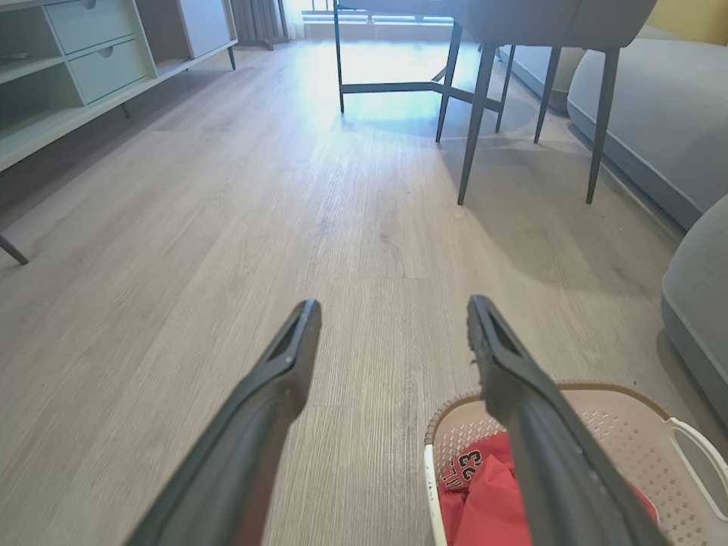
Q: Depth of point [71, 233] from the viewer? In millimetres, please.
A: Roughly 1064 mm.
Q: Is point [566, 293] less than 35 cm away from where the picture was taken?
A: No.
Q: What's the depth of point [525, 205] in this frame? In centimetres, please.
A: It's roughly 103.3 cm from the lens.
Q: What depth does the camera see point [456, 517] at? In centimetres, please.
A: It's 43.2 cm away.
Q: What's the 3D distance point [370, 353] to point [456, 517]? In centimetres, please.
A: Just about 31.0 cm.
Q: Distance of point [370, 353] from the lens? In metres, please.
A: It's roughly 0.688 m from the lens.
